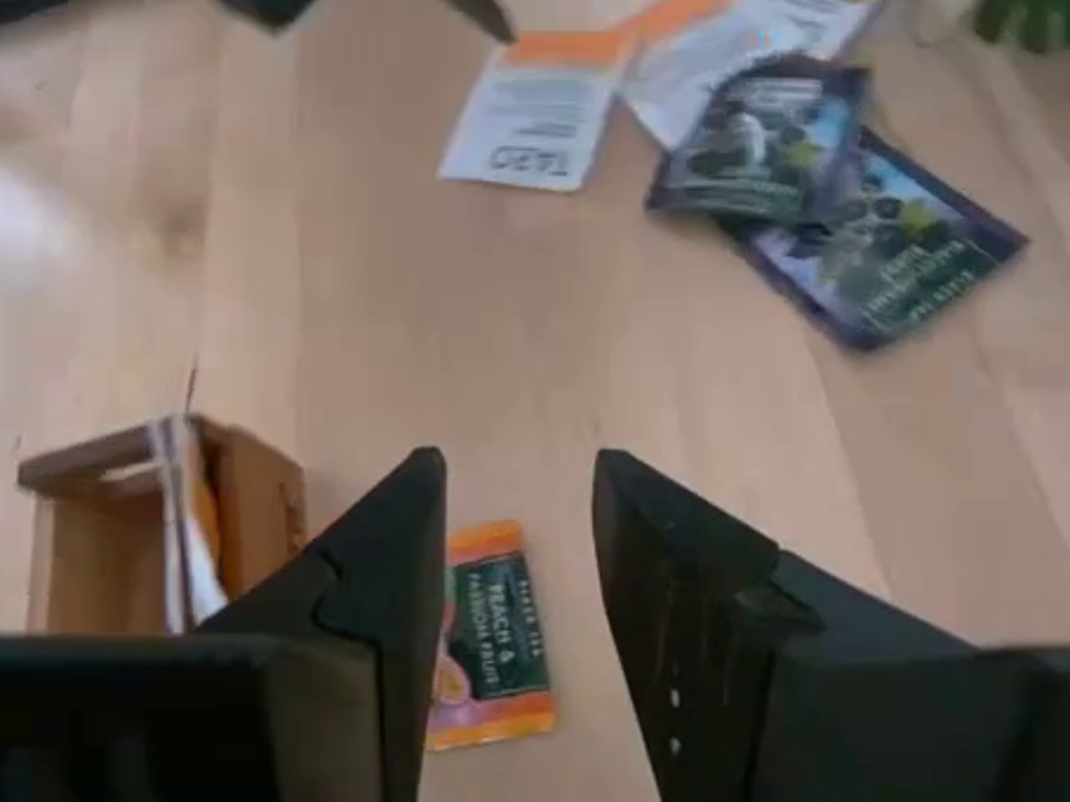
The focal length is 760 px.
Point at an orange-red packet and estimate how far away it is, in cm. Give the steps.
Pixel: (495, 699)
Opposite edges: (457, 534), (494, 740)
Span in pixels = sqrt((494 - 457)^2 + (740 - 534)^2) = 209 px
Actual span: about 6.5 cm
Distance from the camera = focal length * actual span / span in pixels = 760 * 6.5 / 209 = 23.6 cm
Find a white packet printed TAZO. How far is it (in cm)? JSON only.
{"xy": [525, 142], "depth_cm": 32.1}
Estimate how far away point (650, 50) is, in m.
0.320
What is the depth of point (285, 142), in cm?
36.5
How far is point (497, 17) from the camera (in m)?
0.287
